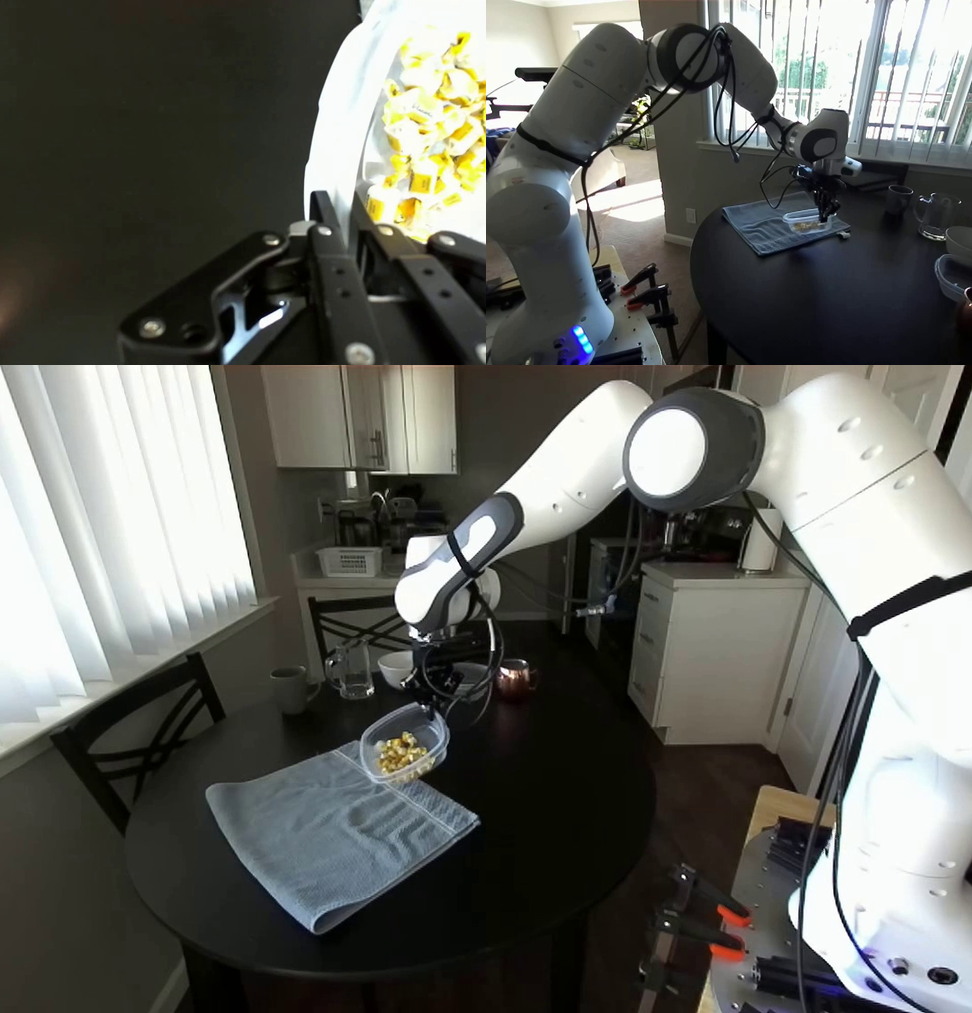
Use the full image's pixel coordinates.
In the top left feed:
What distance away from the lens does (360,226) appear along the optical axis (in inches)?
5.43

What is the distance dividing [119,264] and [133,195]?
73mm

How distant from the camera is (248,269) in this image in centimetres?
10.7

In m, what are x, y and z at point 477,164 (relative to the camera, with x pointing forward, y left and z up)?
(0.185, -0.121, 0.009)

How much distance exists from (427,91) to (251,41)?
0.430ft

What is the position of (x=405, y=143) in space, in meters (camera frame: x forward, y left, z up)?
(0.178, -0.080, 0.019)

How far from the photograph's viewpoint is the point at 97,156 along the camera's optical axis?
0.983ft

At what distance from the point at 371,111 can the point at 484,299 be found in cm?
7.6

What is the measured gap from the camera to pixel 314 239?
121 millimetres

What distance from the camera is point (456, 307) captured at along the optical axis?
80 millimetres

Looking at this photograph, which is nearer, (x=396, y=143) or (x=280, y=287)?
(x=280, y=287)

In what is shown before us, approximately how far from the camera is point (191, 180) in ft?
1.00

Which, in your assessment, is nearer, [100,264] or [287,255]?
[287,255]

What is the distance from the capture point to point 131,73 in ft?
0.89

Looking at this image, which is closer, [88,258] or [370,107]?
[370,107]

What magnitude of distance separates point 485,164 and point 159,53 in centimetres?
21.7

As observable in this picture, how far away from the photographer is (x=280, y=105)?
0.28m
